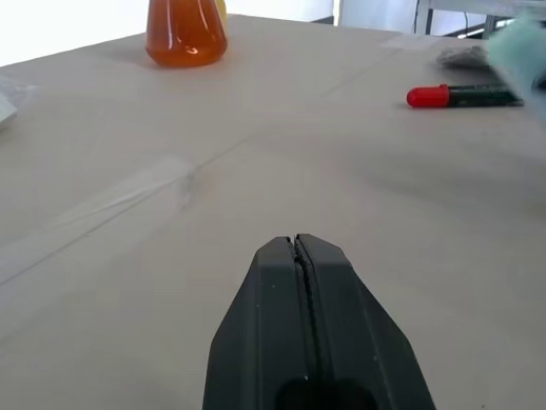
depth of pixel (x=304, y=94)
Looks like 40.7 cm.

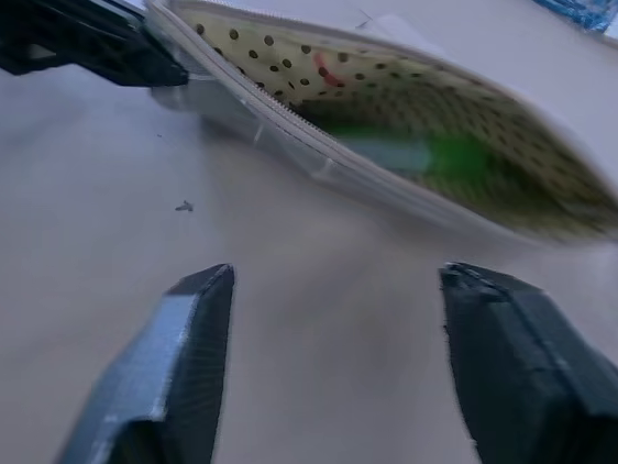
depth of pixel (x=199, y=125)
Looks like 25.6 cm.

